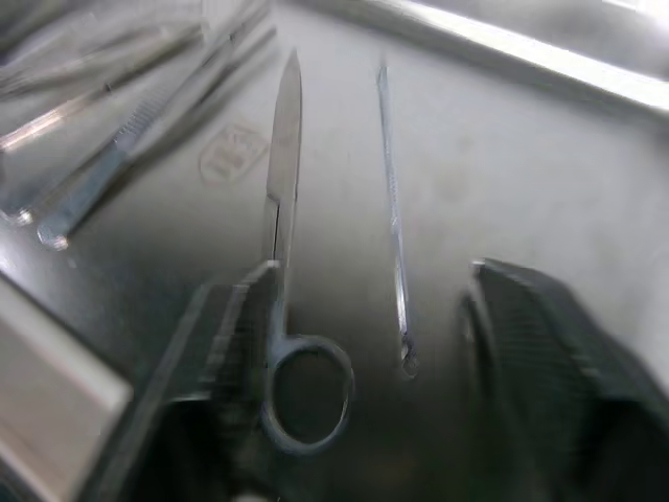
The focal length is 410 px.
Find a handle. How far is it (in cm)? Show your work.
Location: (294, 345)
Edges: (300, 454), (316, 337)
Size in the image = √((316 - 300)² + (454 - 337)²) = 118 px
Physical size ≈ 2.8 cm
Distance from the camera = focal length · physical size / size in the image = 410 · 2.8 / 118 = 9.7 cm
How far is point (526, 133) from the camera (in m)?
0.129
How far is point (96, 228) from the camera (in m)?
0.127
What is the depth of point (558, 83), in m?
0.141
